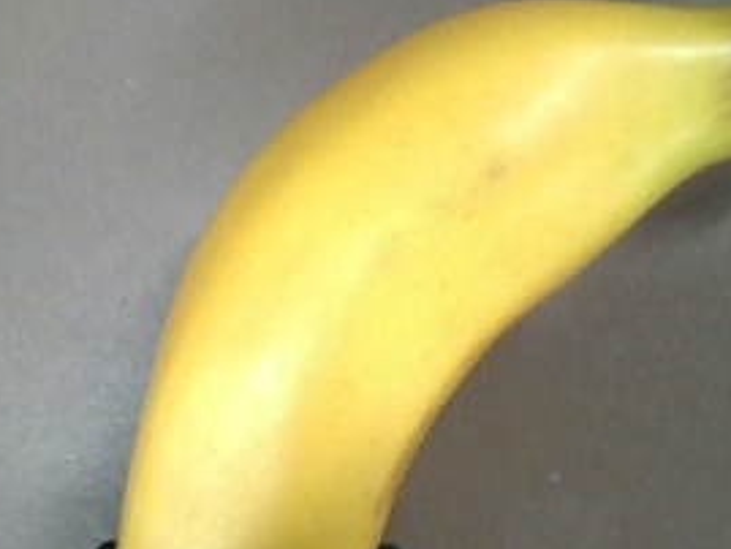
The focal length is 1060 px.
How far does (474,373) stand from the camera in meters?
0.162

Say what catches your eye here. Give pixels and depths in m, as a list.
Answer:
- banana (360, 289): 0.119 m

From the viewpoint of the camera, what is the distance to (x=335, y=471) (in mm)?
122

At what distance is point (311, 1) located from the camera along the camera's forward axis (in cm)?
16.0

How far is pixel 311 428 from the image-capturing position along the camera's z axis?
0.120 meters

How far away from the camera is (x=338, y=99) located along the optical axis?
0.418 feet

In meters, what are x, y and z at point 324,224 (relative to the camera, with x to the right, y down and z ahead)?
(-0.005, -0.006, 0.120)

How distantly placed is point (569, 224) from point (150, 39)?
0.252 ft

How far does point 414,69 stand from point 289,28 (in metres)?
0.042

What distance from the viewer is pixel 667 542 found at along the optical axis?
0.526 feet

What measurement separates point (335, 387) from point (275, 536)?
19 mm

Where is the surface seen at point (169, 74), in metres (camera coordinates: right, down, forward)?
(-0.031, -0.031, 0.164)

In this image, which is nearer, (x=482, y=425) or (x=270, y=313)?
(x=270, y=313)

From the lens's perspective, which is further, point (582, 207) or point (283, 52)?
point (283, 52)

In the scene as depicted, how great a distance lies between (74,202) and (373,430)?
0.072m

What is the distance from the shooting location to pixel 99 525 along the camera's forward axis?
0.171 m

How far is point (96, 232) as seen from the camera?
0.167 metres
